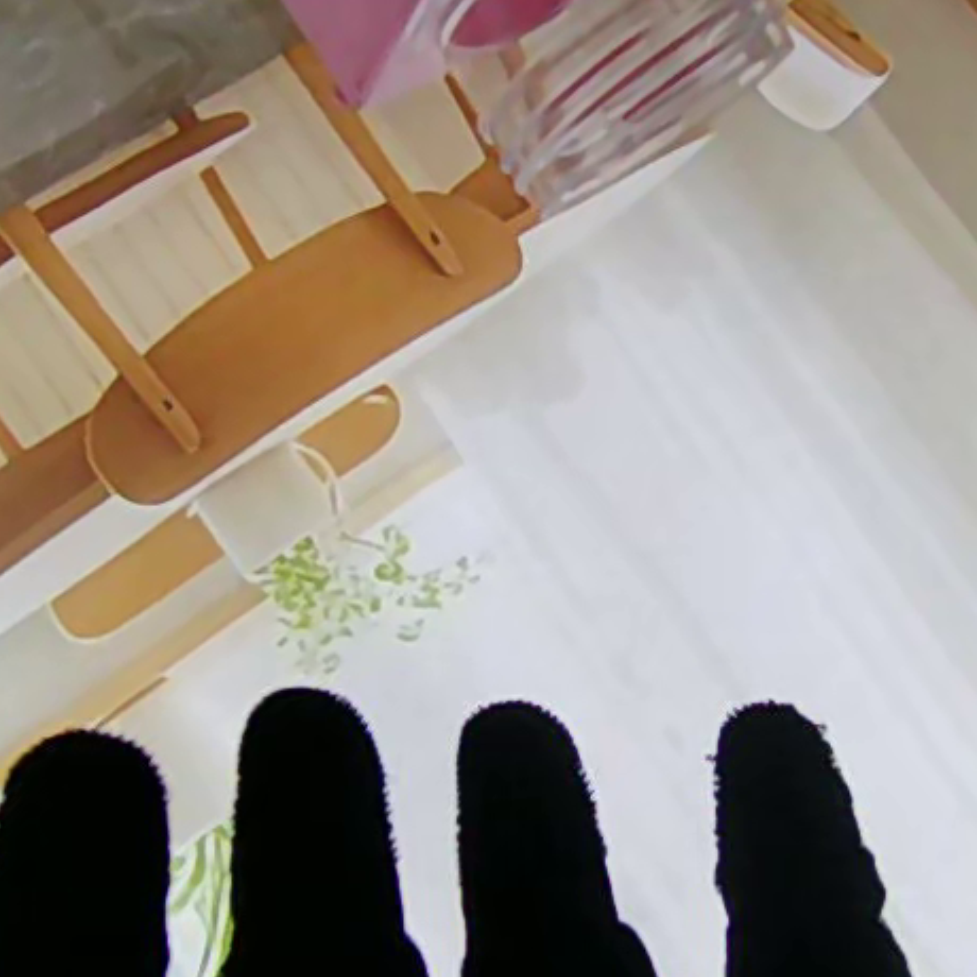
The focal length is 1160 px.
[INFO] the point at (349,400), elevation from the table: 125 mm
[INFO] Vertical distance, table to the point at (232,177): 30 mm
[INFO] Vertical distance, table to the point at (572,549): 216 mm
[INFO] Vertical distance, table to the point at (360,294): 94 mm
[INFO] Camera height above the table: 151 mm
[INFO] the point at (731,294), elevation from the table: 170 mm
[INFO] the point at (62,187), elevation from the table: 0 mm
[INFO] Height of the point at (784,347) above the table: 199 mm
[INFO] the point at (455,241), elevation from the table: 96 mm
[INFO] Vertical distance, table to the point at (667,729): 290 mm
